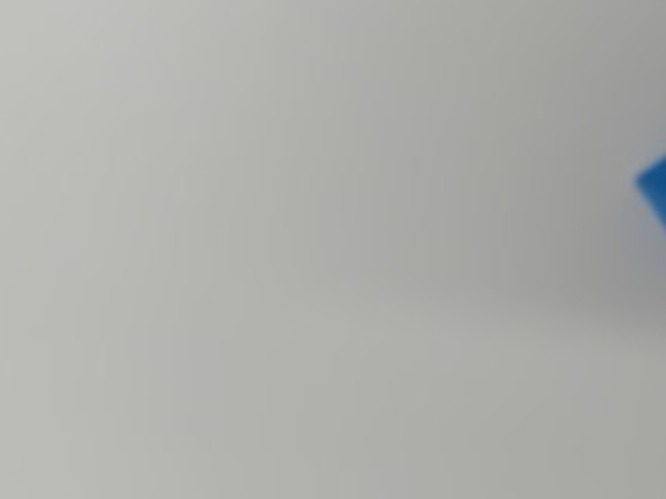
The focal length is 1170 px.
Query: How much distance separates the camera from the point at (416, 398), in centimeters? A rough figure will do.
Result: 44 centimetres from the camera.
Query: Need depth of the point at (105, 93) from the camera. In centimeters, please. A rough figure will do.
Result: 41 centimetres, roughly.
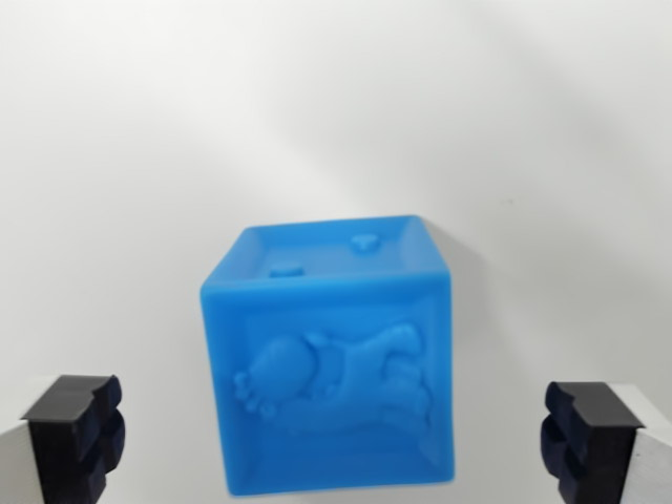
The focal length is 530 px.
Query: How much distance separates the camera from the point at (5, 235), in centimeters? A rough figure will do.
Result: 16 centimetres from the camera.
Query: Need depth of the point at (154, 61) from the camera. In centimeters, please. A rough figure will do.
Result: 15 centimetres, roughly.
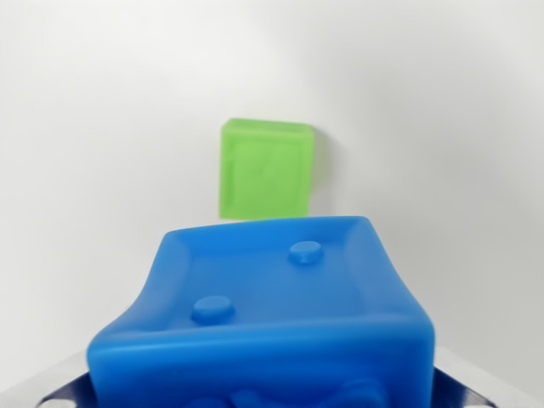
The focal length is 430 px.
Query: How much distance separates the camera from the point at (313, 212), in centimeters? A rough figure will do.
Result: 31 centimetres from the camera.
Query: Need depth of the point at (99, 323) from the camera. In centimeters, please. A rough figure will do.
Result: 33 centimetres, roughly.
